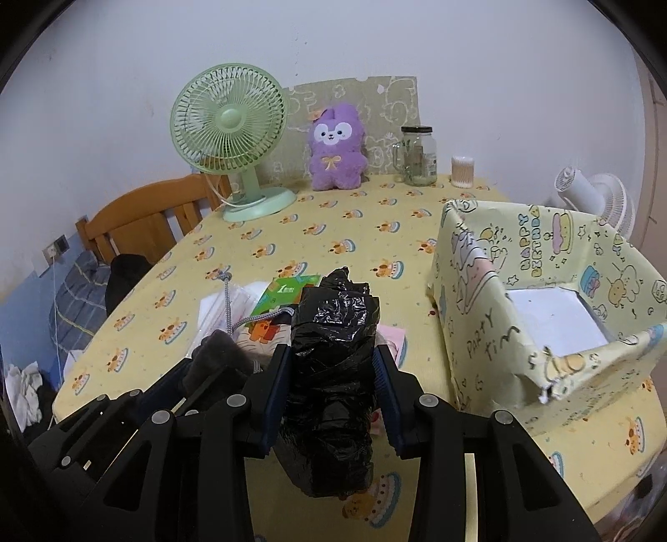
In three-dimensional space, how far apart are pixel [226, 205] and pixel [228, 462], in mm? I'd say 605 millimeters.
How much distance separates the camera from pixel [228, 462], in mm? Roughly 50 millimeters.
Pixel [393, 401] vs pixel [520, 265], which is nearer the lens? Pretty sure it's pixel [393, 401].
